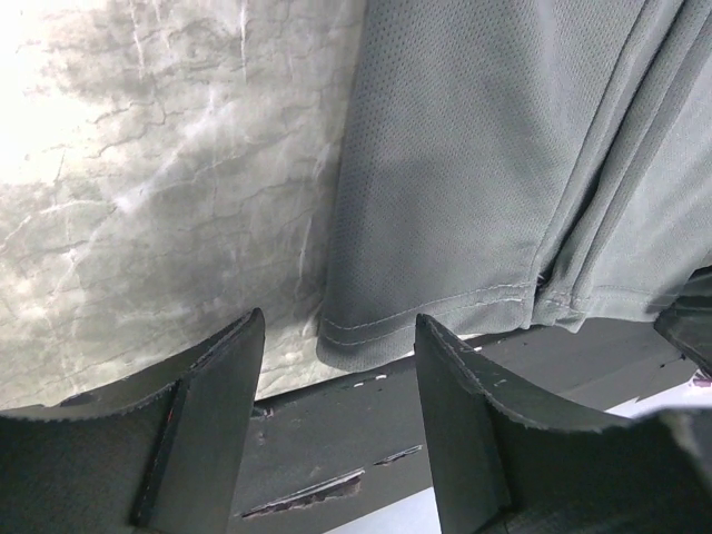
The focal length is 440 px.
distance camera to the surface at (620, 63) - 150 millimetres
the surface at (48, 361) distance to camera - 128 millimetres
depth reading for the surface at (406, 274) - 162 millimetres
distance from camera to the surface at (149, 159) - 109 millimetres
measured depth of the surface at (500, 338) - 221 millimetres
closer to viewer the surface at (199, 107) vs the surface at (30, 396) - the surface at (199, 107)
